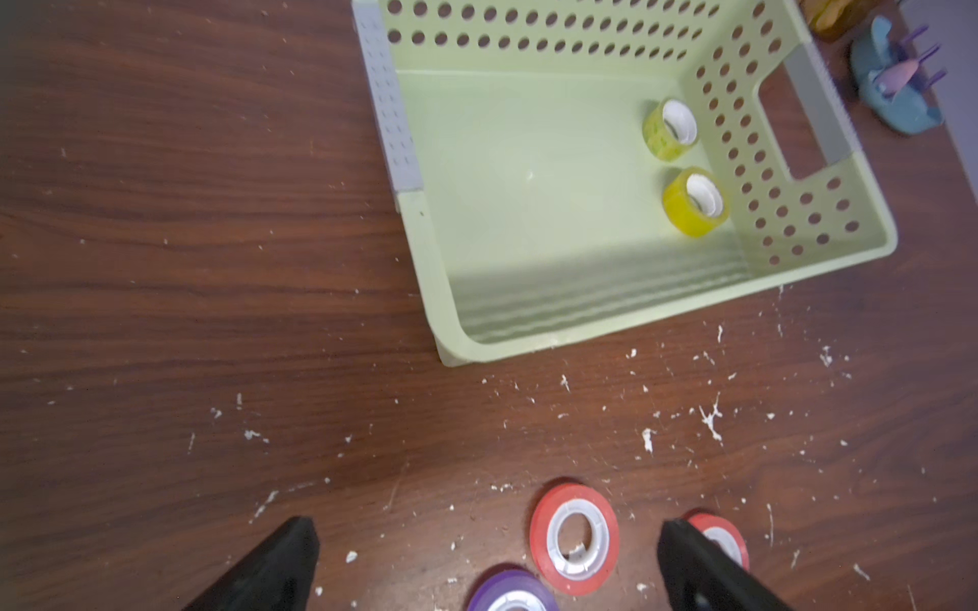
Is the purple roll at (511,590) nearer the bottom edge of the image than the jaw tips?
yes
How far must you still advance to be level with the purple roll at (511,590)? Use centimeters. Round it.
4 centimeters
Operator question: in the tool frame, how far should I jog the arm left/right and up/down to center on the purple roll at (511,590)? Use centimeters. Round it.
right: 1 centimeter and down: 11 centimeters
